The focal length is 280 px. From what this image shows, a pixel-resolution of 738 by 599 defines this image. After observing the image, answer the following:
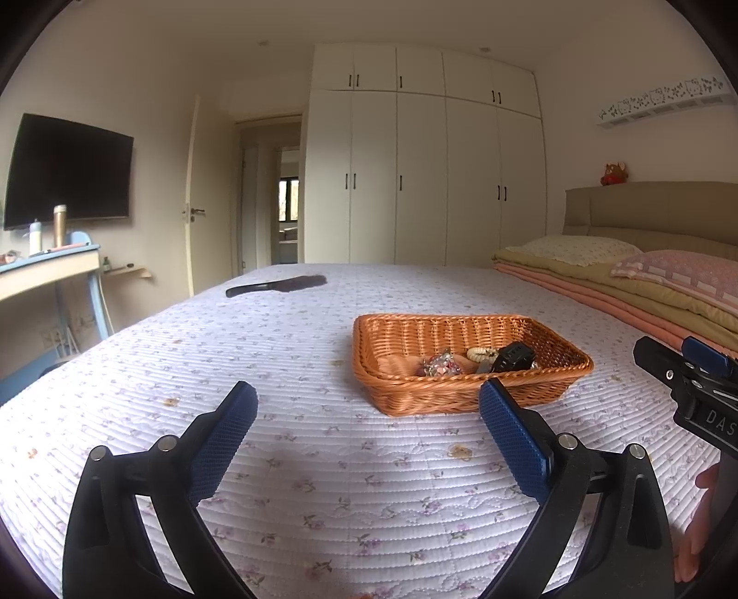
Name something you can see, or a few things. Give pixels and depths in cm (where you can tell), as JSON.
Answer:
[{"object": "cream bead bracelet", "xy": [482, 354]}, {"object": "orange wicker basket", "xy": [406, 396], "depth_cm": 25.4}, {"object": "desk", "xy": [46, 272]}, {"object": "black comb", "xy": [277, 286], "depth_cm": 83.5}, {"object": "floral quilt", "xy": [323, 461], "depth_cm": 21.1}]

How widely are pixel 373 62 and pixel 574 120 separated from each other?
1701 millimetres

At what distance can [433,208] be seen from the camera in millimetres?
2084

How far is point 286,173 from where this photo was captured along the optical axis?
401.3cm

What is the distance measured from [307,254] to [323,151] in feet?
2.726

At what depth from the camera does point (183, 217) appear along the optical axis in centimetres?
184.5

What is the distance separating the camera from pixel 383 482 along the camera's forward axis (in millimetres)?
191

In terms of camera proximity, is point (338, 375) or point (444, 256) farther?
point (444, 256)

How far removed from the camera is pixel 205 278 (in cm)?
221.5

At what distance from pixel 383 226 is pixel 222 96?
2.248 meters

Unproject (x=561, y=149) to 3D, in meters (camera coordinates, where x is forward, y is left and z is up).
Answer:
(1.680, -1.593, 1.282)

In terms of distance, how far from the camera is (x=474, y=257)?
2.183 metres

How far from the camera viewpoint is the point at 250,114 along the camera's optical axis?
7.307 ft

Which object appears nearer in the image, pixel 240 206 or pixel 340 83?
pixel 340 83

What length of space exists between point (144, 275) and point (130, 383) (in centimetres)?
175.4

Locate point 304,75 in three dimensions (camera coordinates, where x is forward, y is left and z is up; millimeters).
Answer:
(2112, 648, 2309)

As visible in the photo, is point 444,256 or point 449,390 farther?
point 444,256

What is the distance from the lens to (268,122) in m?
2.448
